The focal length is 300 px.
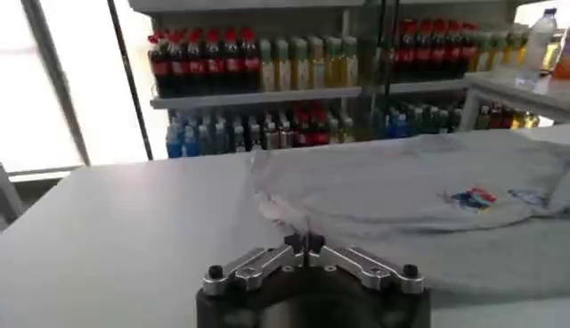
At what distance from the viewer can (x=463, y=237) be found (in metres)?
0.32

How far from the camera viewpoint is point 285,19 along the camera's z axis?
1.45 meters

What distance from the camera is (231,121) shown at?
1.42 meters

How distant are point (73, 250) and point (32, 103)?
1.99 metres

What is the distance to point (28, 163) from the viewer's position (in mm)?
1923

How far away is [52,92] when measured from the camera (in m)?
1.73

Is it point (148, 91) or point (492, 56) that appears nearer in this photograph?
point (492, 56)

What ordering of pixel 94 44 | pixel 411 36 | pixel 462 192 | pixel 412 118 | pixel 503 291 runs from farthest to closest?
pixel 94 44
pixel 412 118
pixel 411 36
pixel 462 192
pixel 503 291

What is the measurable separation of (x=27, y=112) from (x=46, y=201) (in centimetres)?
187.8

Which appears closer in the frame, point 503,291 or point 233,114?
point 503,291

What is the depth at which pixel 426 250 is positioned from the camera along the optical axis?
305 millimetres

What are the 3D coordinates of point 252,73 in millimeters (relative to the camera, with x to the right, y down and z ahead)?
(-137, -388, 1209)

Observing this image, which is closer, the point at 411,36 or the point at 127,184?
the point at 127,184

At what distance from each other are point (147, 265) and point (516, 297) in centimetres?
35.1

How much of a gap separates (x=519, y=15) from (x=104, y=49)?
2319 millimetres

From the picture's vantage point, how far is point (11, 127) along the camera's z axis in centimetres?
180.6

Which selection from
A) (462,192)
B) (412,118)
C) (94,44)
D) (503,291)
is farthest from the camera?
(94,44)

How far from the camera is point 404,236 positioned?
322 mm

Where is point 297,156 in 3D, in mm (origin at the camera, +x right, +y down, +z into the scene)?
(21, -20, 518)

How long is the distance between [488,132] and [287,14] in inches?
45.54

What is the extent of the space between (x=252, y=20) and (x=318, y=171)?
1.22 m

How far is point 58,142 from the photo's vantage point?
6.160 ft

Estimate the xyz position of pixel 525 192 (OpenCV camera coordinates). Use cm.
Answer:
(32.7, 3.3, 39.6)
